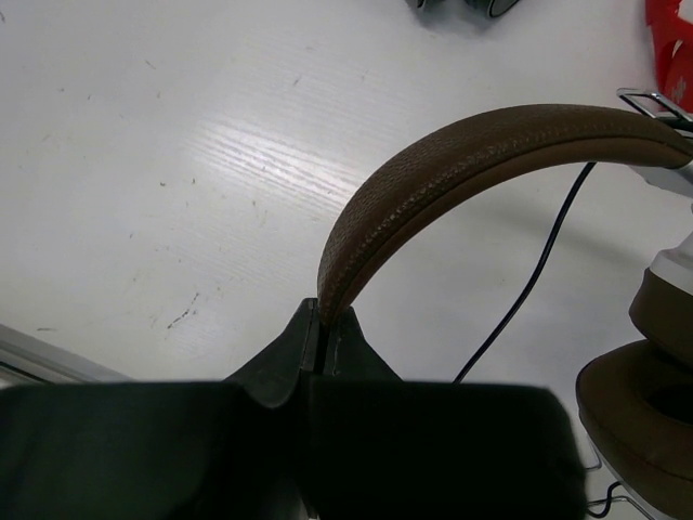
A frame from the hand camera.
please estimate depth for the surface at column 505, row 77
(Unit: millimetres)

About 309 millimetres from the camera.

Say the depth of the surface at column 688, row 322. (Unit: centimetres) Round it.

Depth: 15 centimetres.

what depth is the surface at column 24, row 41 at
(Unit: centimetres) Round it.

Its depth is about 33 centimetres.

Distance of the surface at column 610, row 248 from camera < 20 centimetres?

Nope

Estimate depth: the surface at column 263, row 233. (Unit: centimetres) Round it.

About 33 centimetres.

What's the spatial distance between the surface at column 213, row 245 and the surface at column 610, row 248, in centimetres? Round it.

Around 30 centimetres.

